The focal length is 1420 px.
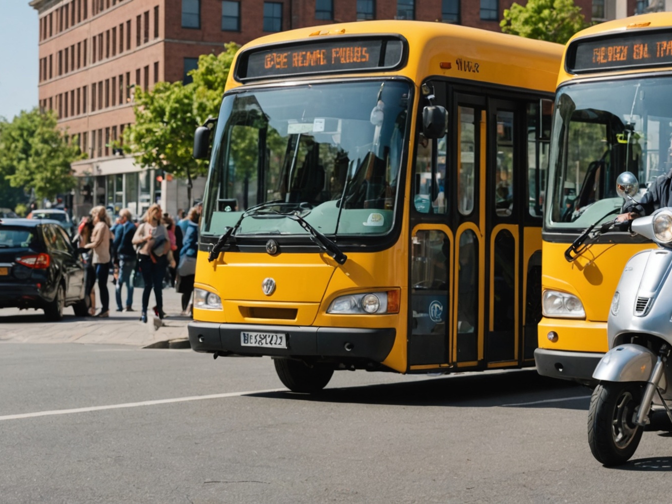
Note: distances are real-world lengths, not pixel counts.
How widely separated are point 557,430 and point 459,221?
250 cm

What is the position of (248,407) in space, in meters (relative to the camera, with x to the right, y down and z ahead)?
(-0.67, 1.19, 11.00)

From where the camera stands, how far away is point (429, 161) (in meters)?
11.3

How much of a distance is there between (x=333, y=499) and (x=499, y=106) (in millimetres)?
5645

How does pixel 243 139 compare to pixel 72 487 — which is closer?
pixel 72 487

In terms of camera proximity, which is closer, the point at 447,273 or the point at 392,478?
the point at 392,478

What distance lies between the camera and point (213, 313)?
38.1 ft

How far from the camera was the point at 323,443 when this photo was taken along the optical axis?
9.00 metres

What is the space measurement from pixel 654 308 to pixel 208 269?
15.5ft

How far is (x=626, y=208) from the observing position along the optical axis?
356 inches

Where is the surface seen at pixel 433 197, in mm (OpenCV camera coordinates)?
(772, -431, 11317)

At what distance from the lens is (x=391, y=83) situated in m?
11.1

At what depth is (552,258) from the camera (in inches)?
383

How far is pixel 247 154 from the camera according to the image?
1168 centimetres

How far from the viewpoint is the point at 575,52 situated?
9914mm

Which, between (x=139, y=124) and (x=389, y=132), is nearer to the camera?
(x=389, y=132)

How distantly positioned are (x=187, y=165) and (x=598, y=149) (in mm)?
57539

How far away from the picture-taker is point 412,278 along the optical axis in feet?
36.5

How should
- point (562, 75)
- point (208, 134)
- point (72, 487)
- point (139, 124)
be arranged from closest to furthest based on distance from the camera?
point (72, 487) < point (562, 75) < point (208, 134) < point (139, 124)

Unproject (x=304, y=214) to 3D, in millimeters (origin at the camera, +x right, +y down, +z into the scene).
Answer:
(-246, -297, 11217)

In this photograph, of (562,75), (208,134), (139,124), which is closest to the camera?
(562,75)

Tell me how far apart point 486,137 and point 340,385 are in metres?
2.75

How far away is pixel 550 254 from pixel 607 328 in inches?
50.7
